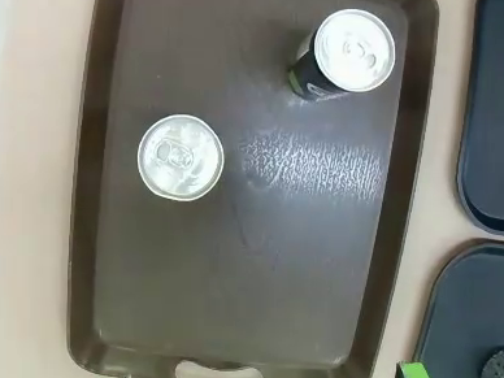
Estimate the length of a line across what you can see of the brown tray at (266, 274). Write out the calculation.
True size ≈ 28.5 cm
Edges: (79, 147), (413, 189)
Apparent size = √((413 - 79)² + (189 - 147)²) = 337 px
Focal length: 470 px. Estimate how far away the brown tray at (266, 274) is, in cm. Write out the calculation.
Distance = focal length × true size / apparent size = 470 × 28.5 / 337 = 39.7 cm
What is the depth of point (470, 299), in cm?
44.1
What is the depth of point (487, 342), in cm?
45.6
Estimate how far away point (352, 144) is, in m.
0.396
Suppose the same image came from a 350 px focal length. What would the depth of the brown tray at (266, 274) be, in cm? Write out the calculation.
Distance = focal length × true size / apparent size = 350 × 28.5 / 337 = 29.6 cm
